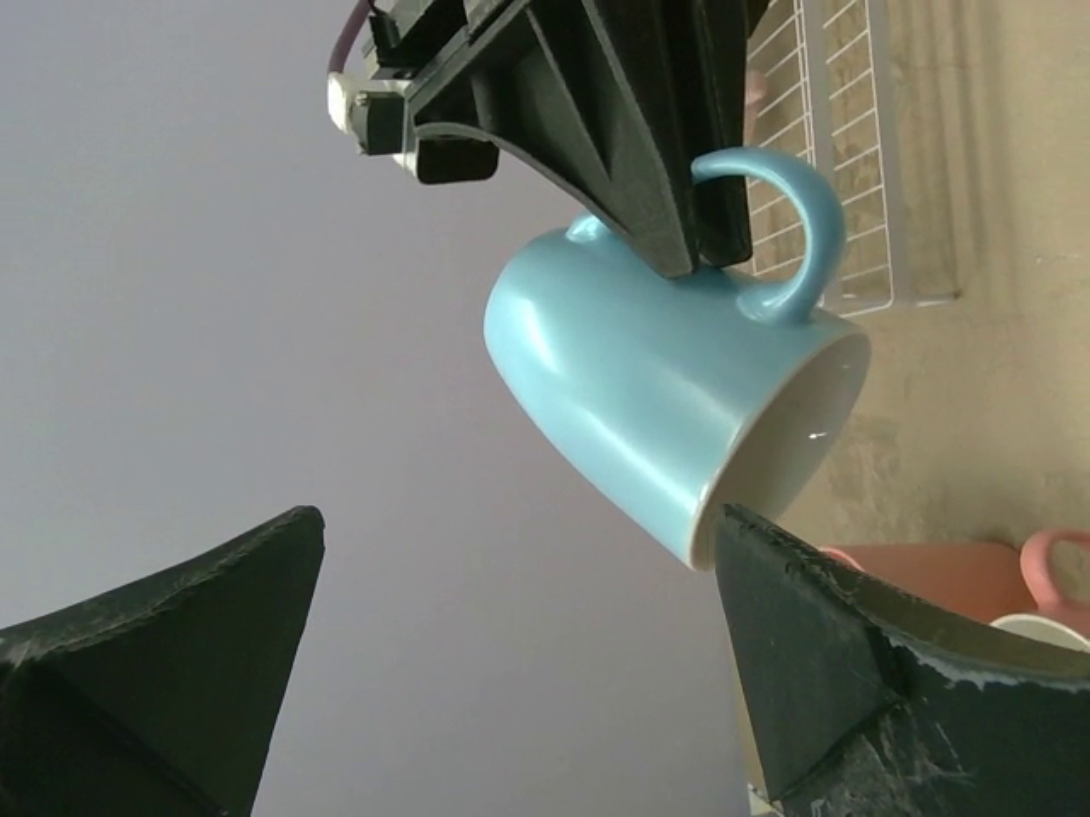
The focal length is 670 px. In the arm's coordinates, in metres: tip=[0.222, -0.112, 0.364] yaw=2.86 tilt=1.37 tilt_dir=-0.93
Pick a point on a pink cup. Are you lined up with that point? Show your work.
Pink cup: pixel (903, 571)
Spot straight below the gripper: (689, 509)
Gap right in the image ≈ -0.144 m (measured parallel to the ground, though from here the point appears right of the landing spot)
Gap up in the image ≈ -0.104 m
Image right, in the arm's axes = (cos(yaw), sin(yaw)) = (cos(2.86), sin(2.86)) = (-0.961, 0.278)
Image up, in the arm's axes = (-sin(yaw), cos(yaw)) = (-0.278, -0.961)
Move = gap right × image right + gap up × image up = -0.144 × (-0.961, 0.278) + (-0.104) × (-0.278, -0.961) = (0.167, 0.060) m
Target = tip + move = (0.222, -0.112) + (0.167, 0.060) = (0.389, -0.052) m
Length of the move = √(0.167² + 0.060²) = 0.177 m
Lined up (within 0.02 m)? 0.177 ≥ 0.02, so no
